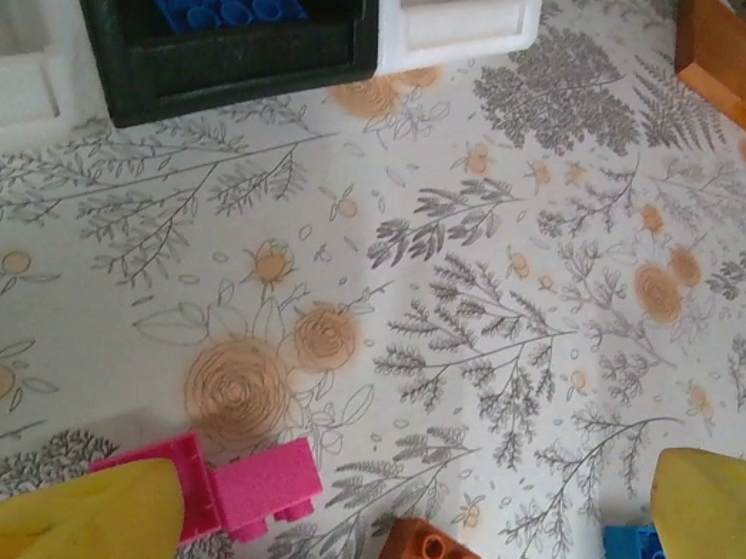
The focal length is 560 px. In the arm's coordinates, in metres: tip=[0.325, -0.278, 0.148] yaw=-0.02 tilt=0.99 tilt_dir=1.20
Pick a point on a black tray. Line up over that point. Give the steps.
Black tray: at (159, 74)
Spot straight below the gripper: (271, 514)
Error right in the image ≈ -0.059 m
Error up in the image ≈ 0.143 m
Image right, in the arm's axes = (cos(yaw), sin(yaw)) = (cos(-0.02), sin(-0.02)) = (1.000, -0.020)
Image up, in the arm's axes = (-sin(yaw), cos(yaw)) = (0.020, 1.000)
Move = error right · image right + error up · image up = -0.059 · (1.000, -0.020) + 0.143 · (0.020, 1.000) = (-0.056, 0.144) m
Target = tip + move = (0.325, -0.278) + (-0.056, 0.144) = (0.269, -0.134) m
Distance to move = √((-0.056)² + 0.144²) = 0.155 m
Lined up to begin with (within 0.02 m)? 0.155 ≥ 0.02, so no
